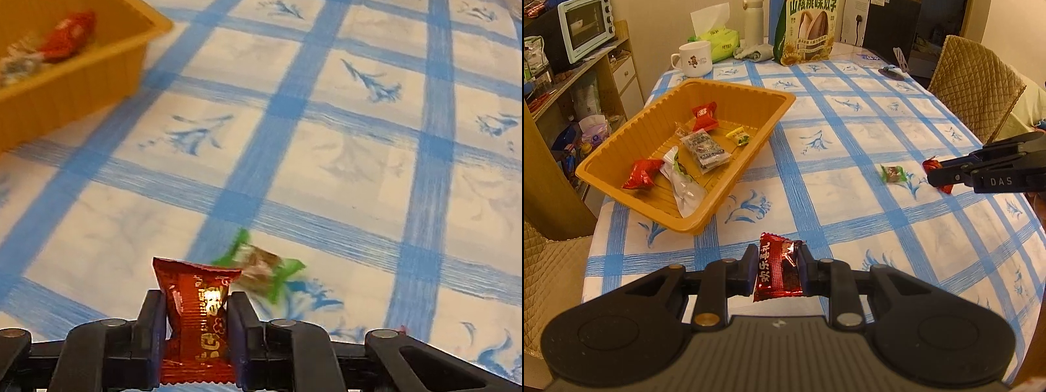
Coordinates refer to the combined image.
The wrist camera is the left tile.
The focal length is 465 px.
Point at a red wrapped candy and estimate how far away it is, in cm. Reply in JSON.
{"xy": [197, 315], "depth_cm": 13.1}
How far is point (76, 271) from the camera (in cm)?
26.9
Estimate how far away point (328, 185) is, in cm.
29.7
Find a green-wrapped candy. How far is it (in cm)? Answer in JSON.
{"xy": [259, 269], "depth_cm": 24.6}
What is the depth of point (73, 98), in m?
0.342
